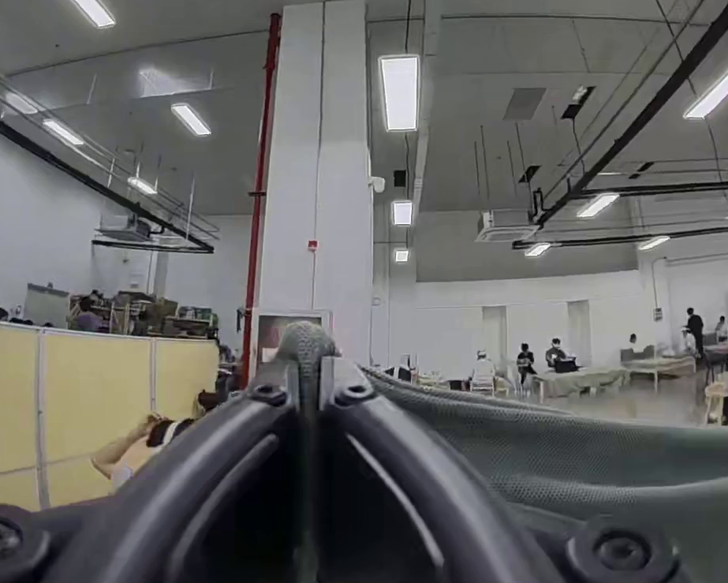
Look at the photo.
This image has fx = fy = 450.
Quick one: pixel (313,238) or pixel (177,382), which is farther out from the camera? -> pixel (313,238)
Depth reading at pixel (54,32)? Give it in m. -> 4.51m
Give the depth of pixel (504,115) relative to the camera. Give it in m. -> 7.11m
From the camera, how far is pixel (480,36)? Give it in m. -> 5.01m
